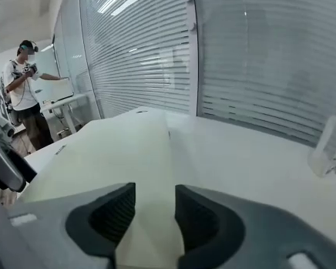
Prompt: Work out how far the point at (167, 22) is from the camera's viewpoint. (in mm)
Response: 374 millimetres.

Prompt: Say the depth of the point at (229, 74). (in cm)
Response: 36.5 centimetres.

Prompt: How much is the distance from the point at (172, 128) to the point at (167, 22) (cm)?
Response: 45.2 centimetres.

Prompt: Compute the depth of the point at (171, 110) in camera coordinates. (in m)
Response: 0.586 metres.

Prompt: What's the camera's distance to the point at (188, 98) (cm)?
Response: 49.9 centimetres.

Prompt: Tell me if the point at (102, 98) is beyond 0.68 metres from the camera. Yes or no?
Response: Yes.

